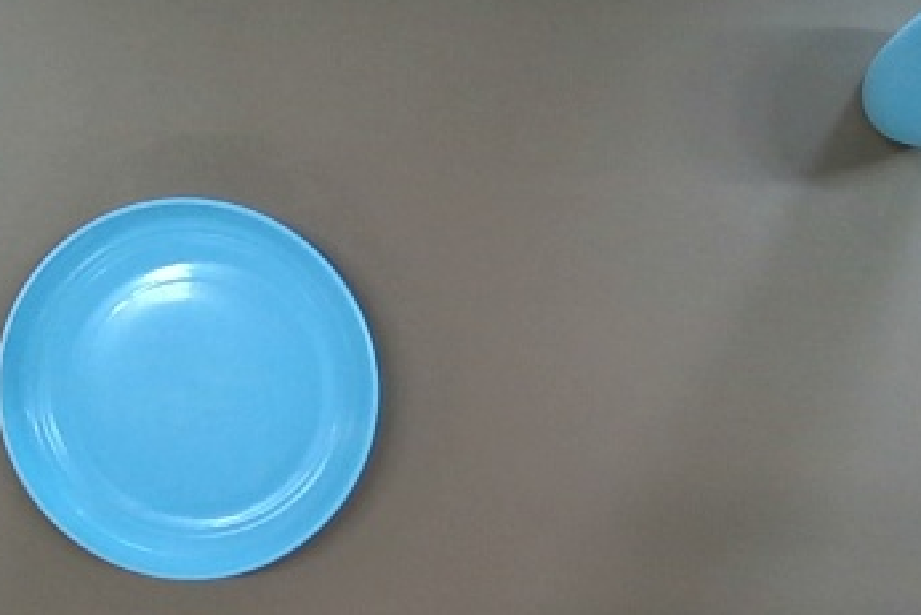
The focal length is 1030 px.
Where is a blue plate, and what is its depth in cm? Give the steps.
Position in the image: (187, 379)
Endpoints: (187, 198), (187, 579)
Apparent span = 579 - 198 = 381 px
Actual span: about 20.2 cm
Depth = focal length * actual span / apparent span = 1030 * 20.2 / 381 = 54.6 cm
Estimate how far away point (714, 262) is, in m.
0.545
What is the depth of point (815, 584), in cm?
56.4
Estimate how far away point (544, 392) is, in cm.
55.5
